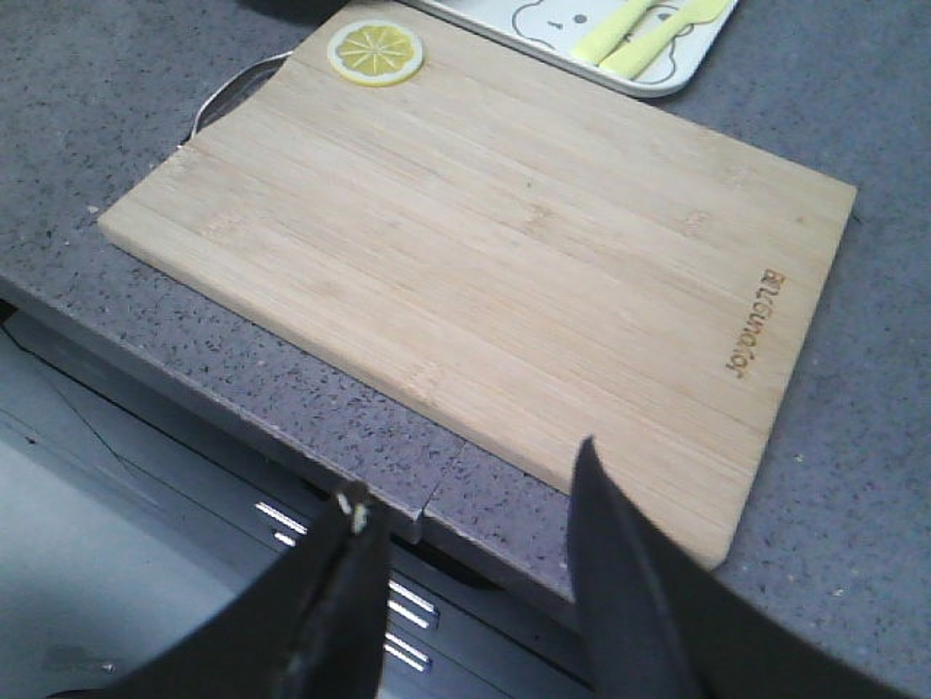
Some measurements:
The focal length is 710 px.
Where does the wooden cutting board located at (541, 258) sit, left or right, with respect to the gripper?
Right.
Relative to the gripper's current aim, how far over and up or down is the white tray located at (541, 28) (centimetres)?
Right by 4.8 cm and up by 9.2 cm.
How far to go forward till I'm level with the white tray (centimetres)?
Roughly 42.5 cm.
In the approach direction, what's the distance between the fingertips and the wooden cutting board (centimetres)?
Roughly 25.5 cm.
